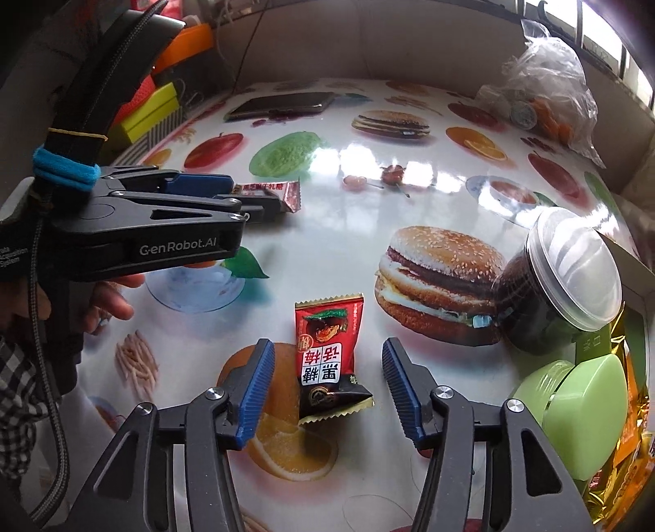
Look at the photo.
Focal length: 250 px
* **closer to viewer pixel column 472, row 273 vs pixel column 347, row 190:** pixel column 472, row 273
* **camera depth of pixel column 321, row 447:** 10.6 cm
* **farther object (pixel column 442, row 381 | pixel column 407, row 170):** pixel column 407, row 170
